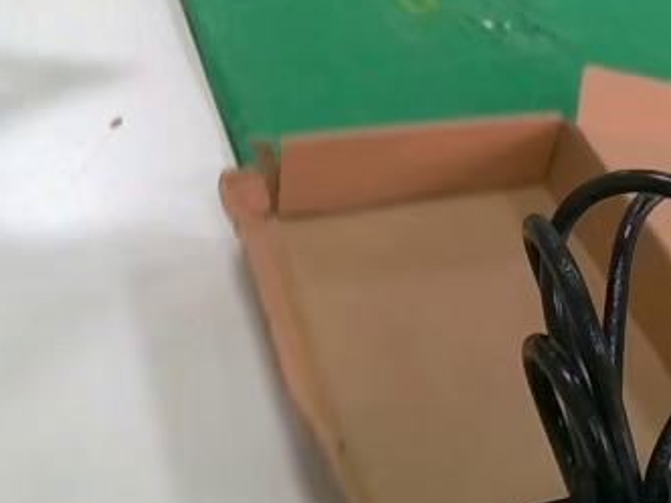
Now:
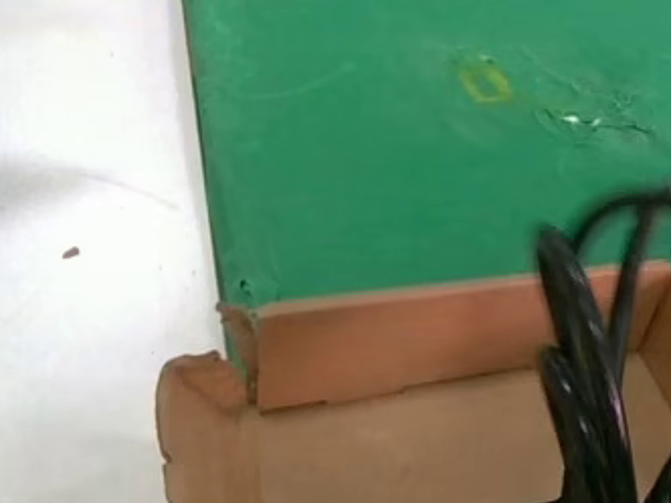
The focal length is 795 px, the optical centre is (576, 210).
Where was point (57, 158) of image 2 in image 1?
[89, 57]
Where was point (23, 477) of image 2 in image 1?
[122, 260]
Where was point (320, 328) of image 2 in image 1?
[321, 153]
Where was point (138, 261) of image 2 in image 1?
[168, 128]
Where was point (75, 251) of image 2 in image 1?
[119, 121]
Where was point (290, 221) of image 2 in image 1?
[278, 98]
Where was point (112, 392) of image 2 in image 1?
[170, 211]
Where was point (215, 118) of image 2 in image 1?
[206, 25]
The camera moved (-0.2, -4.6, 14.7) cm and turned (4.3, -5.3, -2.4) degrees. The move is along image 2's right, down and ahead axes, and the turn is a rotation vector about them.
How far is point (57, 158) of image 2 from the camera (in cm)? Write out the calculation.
Match in image 1: (89, 57)
Lens distortion: too large to triangulate
Depth ≈ 39.2 cm
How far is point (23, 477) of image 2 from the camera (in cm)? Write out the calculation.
Match in image 1: (122, 260)
Lens distortion: too large to triangulate
Depth ≈ 27.3 cm
